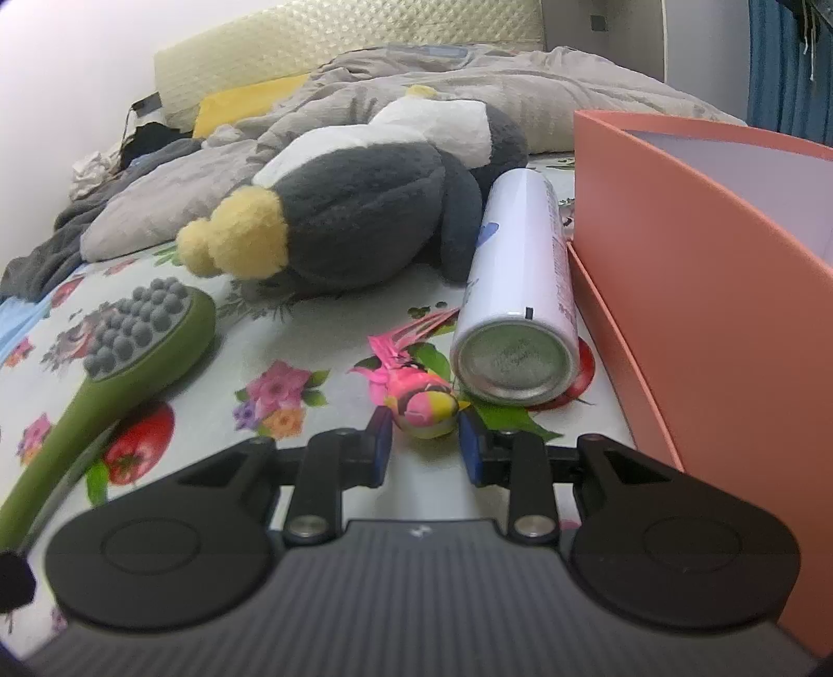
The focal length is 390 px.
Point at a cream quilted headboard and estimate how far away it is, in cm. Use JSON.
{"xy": [296, 36], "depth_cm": 126.8}
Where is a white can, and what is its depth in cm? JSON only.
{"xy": [516, 339], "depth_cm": 16.3}
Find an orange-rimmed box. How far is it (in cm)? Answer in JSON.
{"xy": [701, 248], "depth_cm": 9.4}
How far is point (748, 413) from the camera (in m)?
0.074
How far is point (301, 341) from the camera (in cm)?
24.0
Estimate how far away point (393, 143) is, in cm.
22.8
